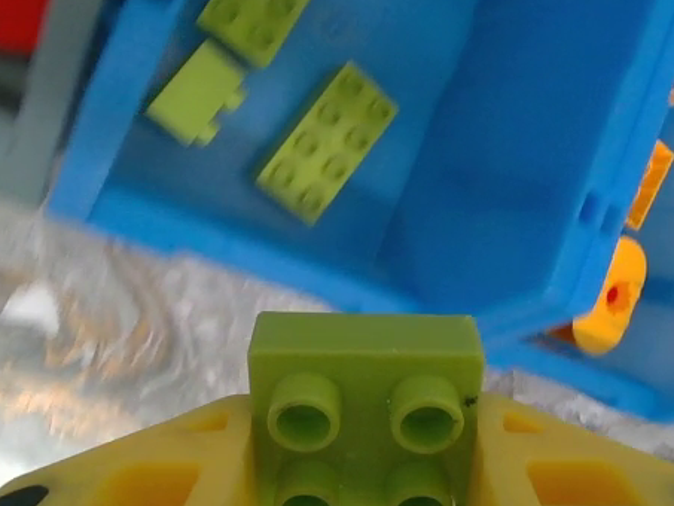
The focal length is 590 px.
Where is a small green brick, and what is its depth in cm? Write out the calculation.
Pixel: (351, 113)
Edge pixels: (283, 203), (376, 83)
Span in the image = √((376 − 283)² + (203 − 83)²) = 152 px
Physical span ≈ 6.4 cm
Depth = focal length × physical span / span in the image = 590 × 6.4 / 152 = 24.8 cm
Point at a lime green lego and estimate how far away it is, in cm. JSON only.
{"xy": [259, 2], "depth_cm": 22.5}
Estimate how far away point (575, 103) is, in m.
0.202
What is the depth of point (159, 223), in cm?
18.8
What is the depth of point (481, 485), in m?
0.069
